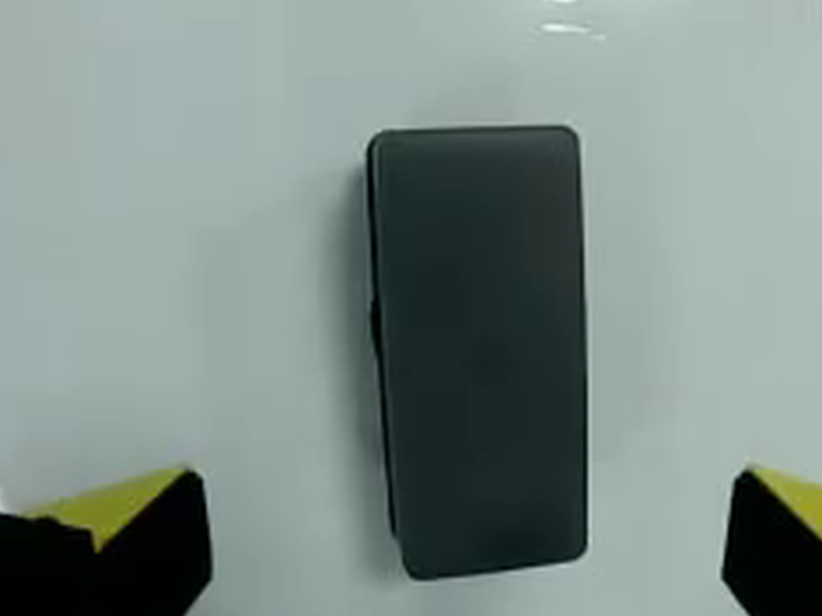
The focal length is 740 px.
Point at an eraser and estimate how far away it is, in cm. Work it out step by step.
Position in the image: (480, 295)
Opposite edges: (376, 356), (586, 348)
Apparent span = sqrt((586 - 376)**2 + (356 - 348)**2) = 210 px
Actual span ~ 4.6 cm
Distance = focal length * actual span / apparent span = 740 * 4.6 / 210 = 16.2 cm
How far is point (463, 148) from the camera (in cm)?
15.6
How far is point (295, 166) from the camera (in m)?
0.20
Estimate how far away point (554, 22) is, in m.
0.20
